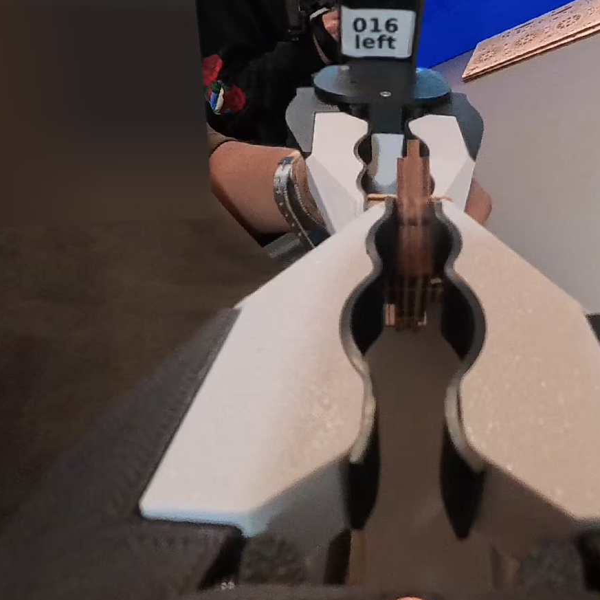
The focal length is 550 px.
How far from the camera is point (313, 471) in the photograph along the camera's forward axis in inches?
2.80

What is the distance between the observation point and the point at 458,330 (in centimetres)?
10.1

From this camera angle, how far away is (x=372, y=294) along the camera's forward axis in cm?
10.2

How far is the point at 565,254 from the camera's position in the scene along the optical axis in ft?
0.888

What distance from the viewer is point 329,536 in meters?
0.078

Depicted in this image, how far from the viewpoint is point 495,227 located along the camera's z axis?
12.80 inches

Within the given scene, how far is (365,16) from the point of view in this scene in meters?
0.274

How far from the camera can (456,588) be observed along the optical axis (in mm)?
195

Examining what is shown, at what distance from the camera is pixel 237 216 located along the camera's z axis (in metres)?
0.457
